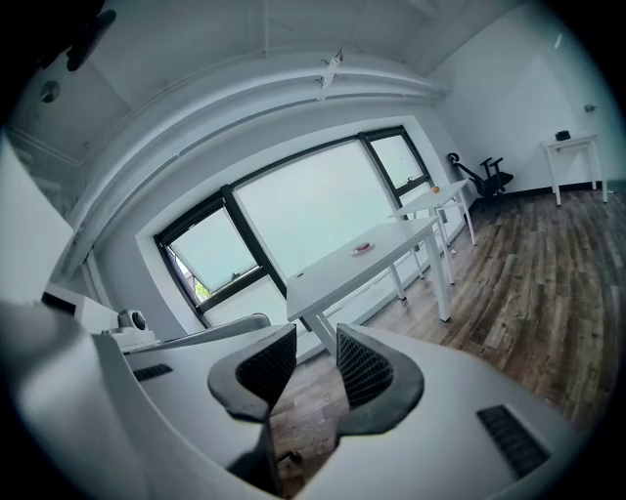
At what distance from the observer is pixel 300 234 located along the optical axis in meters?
1.451

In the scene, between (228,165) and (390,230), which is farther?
(228,165)

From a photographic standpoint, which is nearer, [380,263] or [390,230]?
[380,263]

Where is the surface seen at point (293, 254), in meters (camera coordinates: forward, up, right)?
(1.449, -0.034, -0.210)

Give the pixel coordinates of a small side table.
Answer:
[571,146]

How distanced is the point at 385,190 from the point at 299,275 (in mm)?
1449

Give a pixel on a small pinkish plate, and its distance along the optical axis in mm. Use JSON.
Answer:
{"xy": [363, 249], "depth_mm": 794}

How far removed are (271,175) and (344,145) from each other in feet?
3.032

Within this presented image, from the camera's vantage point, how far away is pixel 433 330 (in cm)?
79.3

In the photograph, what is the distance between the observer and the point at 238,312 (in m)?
1.343

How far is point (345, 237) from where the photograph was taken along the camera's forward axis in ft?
5.094

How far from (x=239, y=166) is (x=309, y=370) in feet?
5.858

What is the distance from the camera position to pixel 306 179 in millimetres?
1431

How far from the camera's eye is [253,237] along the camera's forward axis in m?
1.278

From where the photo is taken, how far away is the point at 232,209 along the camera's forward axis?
1215mm

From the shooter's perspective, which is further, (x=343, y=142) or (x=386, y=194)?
(x=386, y=194)

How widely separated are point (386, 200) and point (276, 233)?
1347 millimetres

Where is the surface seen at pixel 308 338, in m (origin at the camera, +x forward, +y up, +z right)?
(1.313, -0.849, -0.063)

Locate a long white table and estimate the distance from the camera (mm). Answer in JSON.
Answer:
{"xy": [343, 278], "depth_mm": 600}

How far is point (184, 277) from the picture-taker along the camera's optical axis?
1230 millimetres
